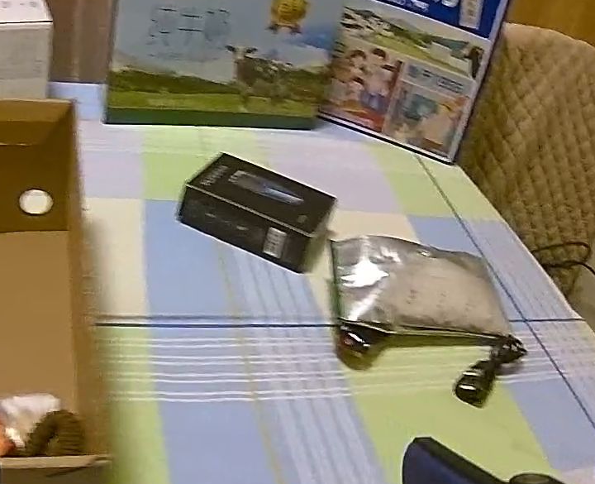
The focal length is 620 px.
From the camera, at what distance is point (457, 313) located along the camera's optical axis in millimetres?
523

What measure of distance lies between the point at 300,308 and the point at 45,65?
38.8 centimetres

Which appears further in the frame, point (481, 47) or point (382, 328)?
point (481, 47)

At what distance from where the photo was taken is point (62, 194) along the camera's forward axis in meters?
0.50

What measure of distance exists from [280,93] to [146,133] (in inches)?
7.04

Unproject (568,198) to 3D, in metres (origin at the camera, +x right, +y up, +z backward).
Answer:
(0.513, 0.089, -1.087)

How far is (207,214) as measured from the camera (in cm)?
56.9

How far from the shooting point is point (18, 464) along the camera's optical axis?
0.652ft

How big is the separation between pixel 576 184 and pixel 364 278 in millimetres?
754

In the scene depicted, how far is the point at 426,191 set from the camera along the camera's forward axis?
766 mm

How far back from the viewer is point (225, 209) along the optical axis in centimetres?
55.9

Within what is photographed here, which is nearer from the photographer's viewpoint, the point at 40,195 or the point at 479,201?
the point at 40,195

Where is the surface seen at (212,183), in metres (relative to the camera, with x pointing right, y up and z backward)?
(-0.078, 0.055, -0.572)

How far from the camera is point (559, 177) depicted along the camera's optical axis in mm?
1054

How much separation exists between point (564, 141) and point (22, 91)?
0.87m

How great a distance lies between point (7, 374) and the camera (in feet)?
1.26

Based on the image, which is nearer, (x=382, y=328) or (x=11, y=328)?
(x=11, y=328)
